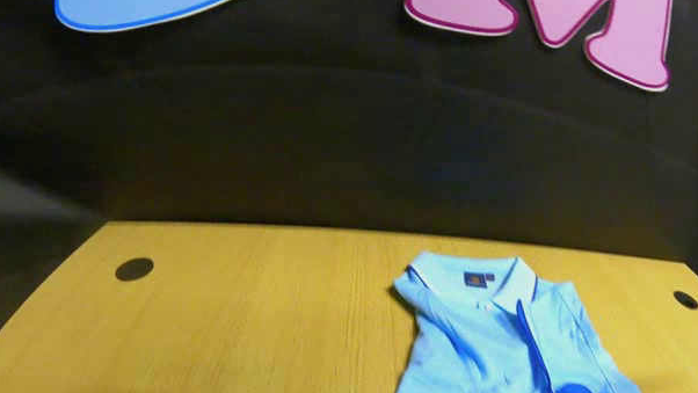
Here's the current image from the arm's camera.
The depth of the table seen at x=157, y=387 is 25.8 centimetres.
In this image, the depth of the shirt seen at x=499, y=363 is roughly 27.0 centimetres.
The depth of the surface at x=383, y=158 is 45.0 centimetres.
